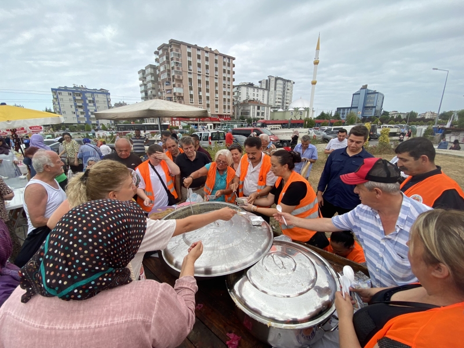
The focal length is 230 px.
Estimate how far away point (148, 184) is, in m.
2.553
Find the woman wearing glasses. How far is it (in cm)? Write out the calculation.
Position in the image: (217, 177)
Edges: (214, 199), (220, 149)
Size in pixels = sqrt((220 - 214)**2 + (199 - 149)**2) = 50 px
True size ~ 60.0 cm
Distance from the camera = focal length * true size / size in pixels = 230 * 60.0 / 50 = 276.0 cm
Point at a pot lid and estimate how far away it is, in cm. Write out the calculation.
Position in the image: (220, 241)
Edges: (167, 243), (272, 240)
Size in pixels = sqrt((272 - 167)**2 + (243 - 240)**2) = 105 px
True size ~ 62.6 cm
Distance from the camera = focal length * true size / size in pixels = 230 * 62.6 / 105 = 137.1 cm
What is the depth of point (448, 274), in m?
0.835
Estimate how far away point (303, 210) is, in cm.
194.6
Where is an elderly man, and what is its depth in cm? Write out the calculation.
Position in the image: (375, 221)
Edges: (356, 170), (399, 284)
Size in pixels = sqrt((399 - 356)**2 + (284 - 170)**2) = 122 px
True size ~ 67.8 cm
Distance from the camera = focal length * true size / size in pixels = 230 * 67.8 / 122 = 127.8 cm
